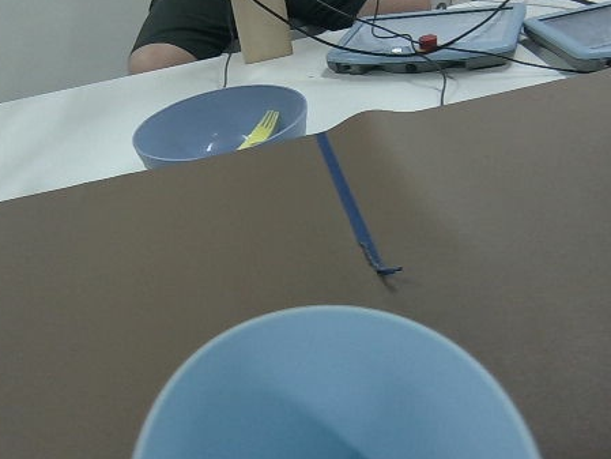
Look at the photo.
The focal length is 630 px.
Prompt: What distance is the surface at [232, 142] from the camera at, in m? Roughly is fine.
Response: It's about 0.75 metres away.

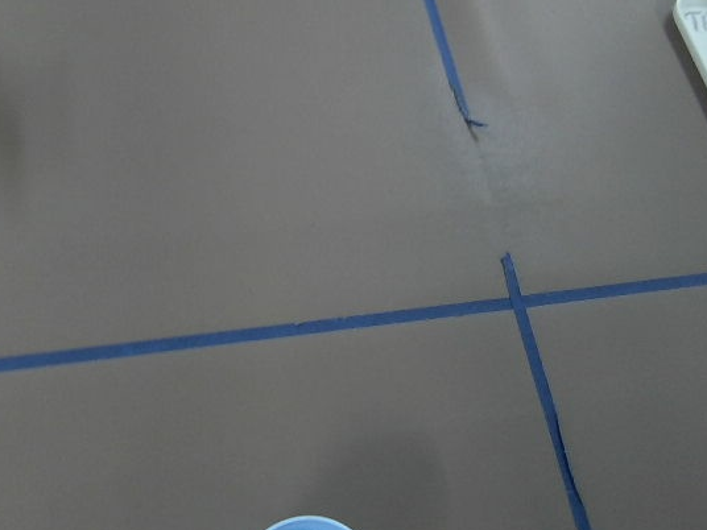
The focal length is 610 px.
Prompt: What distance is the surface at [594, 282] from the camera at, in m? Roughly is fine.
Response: It's about 0.47 metres away.

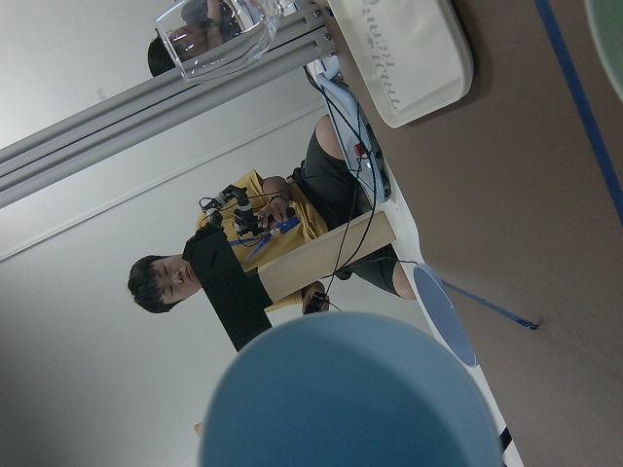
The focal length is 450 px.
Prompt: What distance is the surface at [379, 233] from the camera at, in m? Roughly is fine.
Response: It's about 1.25 metres away.

